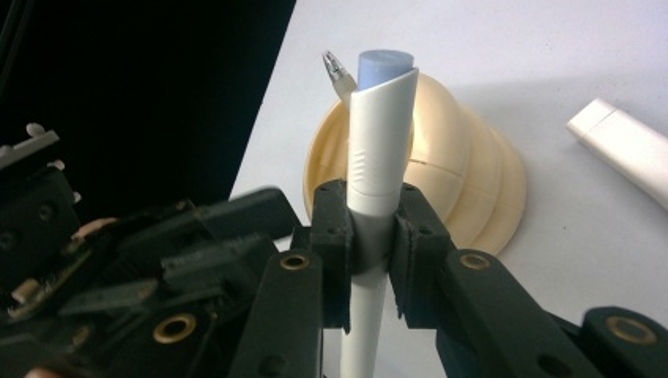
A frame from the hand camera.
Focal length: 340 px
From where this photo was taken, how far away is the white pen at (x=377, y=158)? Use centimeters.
8.0 cm from the camera.

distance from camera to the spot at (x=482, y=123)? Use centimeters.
Roughly 17.9 cm from the viewpoint.

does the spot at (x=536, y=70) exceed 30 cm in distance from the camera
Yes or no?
No.

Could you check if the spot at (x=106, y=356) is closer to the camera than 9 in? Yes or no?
Yes.

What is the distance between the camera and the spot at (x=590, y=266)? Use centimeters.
About 16.8 cm from the camera.

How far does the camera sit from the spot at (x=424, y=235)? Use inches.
3.0 in from the camera.

